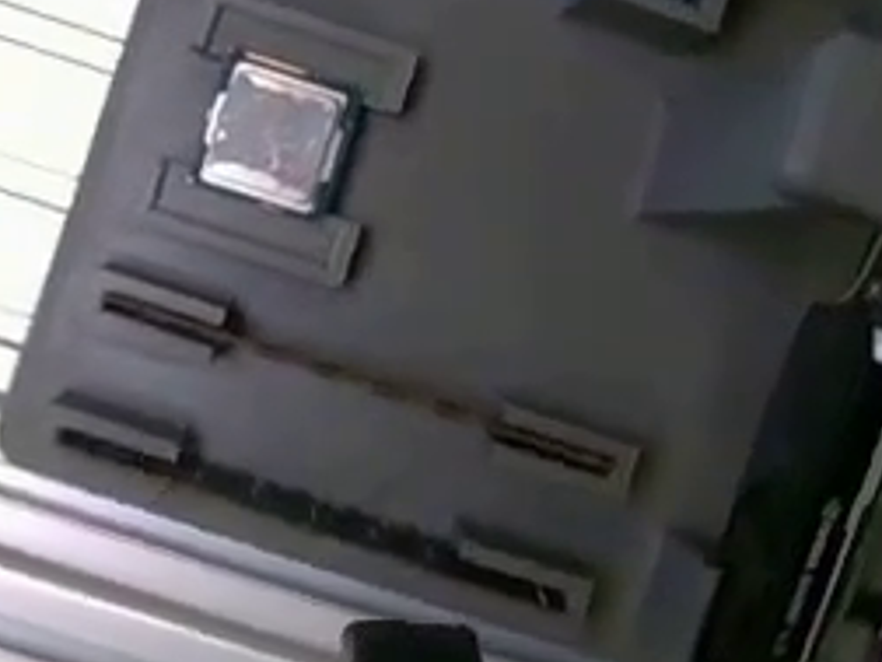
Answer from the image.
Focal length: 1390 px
Prompt: If the gripper is at the image centre, which way, left or right, must it move in the image to reach the processor chip located at (278, 134)?
Response: left

Prompt: If the processor chip located at (278, 134) were dragged vertically to the bottom of the photo, would the bottom-right quarter contain it?
Response: no

